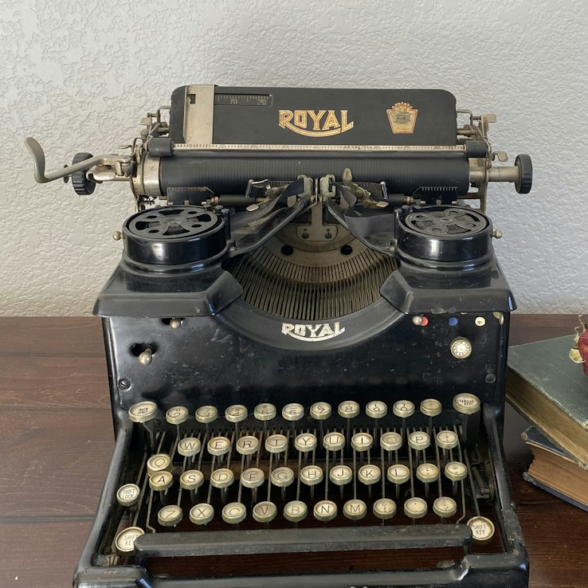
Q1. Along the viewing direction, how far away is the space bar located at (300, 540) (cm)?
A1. Approx. 77.5 centimetres

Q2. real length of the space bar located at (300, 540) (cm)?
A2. Approx. 21.5 centimetres

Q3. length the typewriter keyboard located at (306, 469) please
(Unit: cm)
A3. Approx. 25.8 centimetres

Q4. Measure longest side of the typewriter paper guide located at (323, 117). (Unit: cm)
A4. Approx. 23.0 centimetres

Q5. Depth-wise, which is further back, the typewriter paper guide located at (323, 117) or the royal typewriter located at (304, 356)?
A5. The typewriter paper guide

